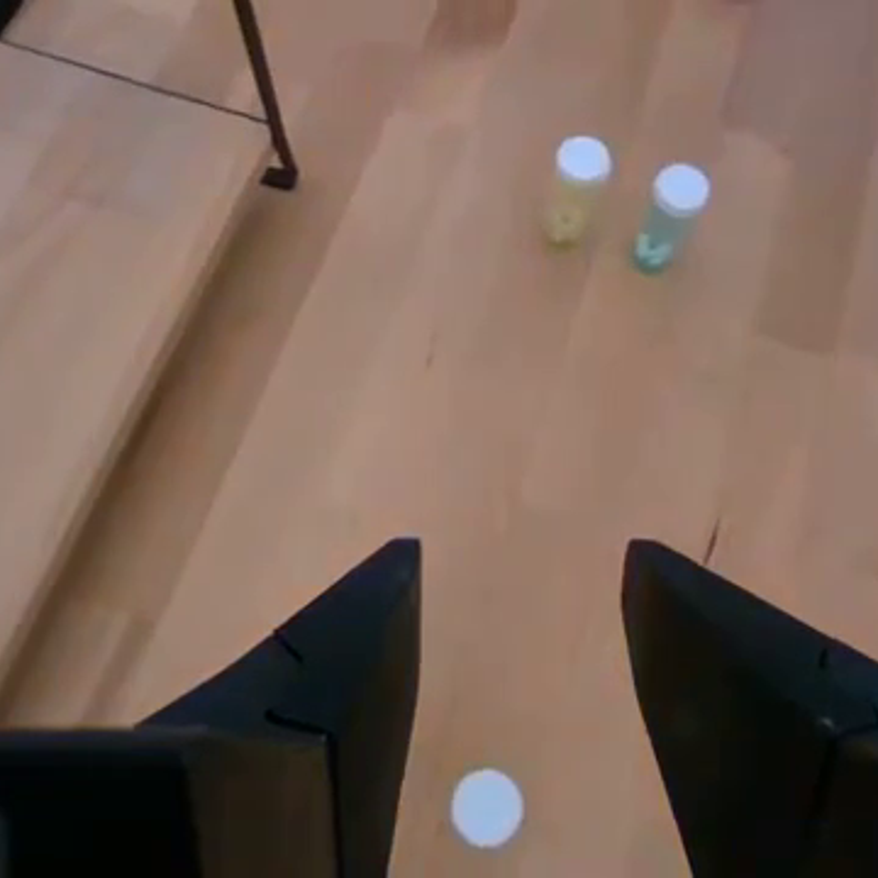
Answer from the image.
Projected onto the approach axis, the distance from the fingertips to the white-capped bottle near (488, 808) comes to 135 millimeters.
